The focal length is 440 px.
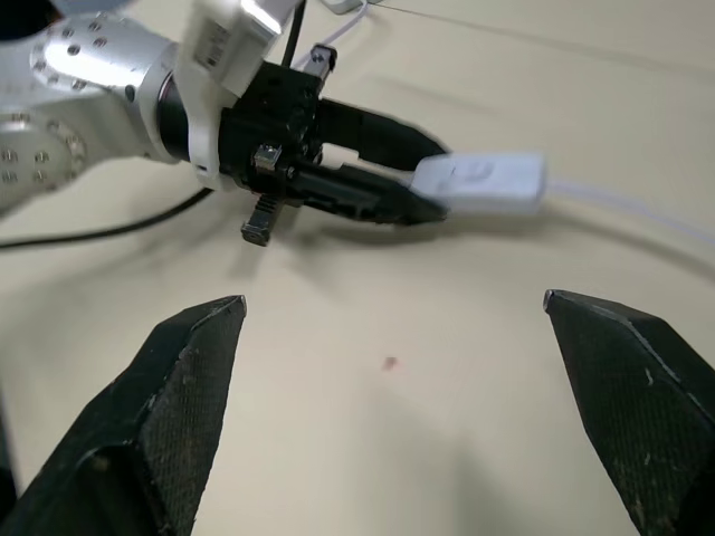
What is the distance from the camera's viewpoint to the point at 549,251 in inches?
8.31

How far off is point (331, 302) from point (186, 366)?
160 mm

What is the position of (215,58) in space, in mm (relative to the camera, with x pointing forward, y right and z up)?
(170, -53, 82)

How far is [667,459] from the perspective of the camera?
2.50 inches

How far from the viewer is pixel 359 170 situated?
0.695 ft

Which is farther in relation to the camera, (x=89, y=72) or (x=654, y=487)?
(x=89, y=72)

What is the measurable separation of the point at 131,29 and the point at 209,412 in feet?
0.705

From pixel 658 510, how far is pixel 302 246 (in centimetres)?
20.7

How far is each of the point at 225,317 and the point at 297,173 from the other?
13.5cm

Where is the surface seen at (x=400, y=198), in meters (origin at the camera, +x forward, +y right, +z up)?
(0.207, 0.023, 0.033)

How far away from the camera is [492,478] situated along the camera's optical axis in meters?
0.162

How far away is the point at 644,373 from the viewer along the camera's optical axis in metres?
0.068

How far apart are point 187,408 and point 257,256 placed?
0.623ft

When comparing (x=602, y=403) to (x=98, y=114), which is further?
(x=98, y=114)

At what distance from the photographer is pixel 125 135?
223mm

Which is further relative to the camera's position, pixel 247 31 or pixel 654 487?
pixel 247 31

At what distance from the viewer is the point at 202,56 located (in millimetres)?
169

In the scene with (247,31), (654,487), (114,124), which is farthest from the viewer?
(114,124)

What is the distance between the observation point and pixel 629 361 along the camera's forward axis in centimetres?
7.2

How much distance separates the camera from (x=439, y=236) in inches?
9.25

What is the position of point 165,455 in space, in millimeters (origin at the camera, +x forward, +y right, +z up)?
(62, -27, -27)

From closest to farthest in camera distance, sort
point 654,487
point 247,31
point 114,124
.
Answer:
point 654,487
point 247,31
point 114,124
